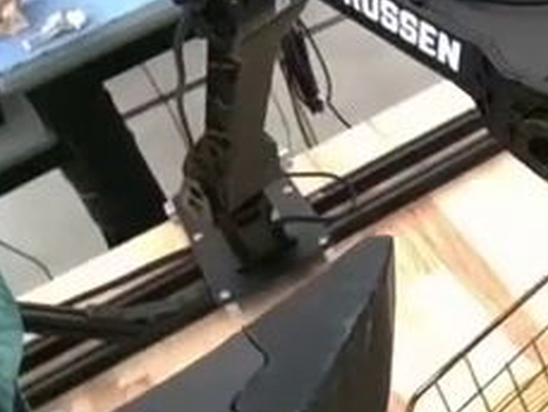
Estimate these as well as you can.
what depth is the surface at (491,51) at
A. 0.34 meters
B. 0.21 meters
A

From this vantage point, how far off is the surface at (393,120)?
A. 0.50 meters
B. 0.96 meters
B

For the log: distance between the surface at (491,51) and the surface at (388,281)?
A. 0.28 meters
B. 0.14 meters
A

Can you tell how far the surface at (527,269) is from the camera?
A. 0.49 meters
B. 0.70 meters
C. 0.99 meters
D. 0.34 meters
B

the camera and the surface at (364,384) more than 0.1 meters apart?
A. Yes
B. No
B

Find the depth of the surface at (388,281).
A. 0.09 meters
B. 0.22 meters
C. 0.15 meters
A

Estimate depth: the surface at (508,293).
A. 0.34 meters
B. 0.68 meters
B

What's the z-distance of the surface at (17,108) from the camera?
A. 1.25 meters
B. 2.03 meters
A

